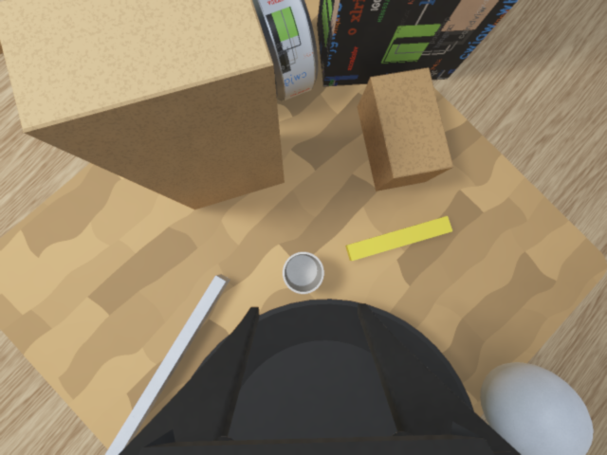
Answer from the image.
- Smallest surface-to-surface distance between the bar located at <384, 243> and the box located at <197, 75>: 80mm
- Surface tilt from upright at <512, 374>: 7 degrees
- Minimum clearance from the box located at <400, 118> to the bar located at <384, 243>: 36mm
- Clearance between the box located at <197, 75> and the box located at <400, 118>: 82mm
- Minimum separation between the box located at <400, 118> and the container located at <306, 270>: 84mm
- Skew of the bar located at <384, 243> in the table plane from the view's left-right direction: 16 degrees
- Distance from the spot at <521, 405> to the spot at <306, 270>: 182mm
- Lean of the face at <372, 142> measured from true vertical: 0 degrees
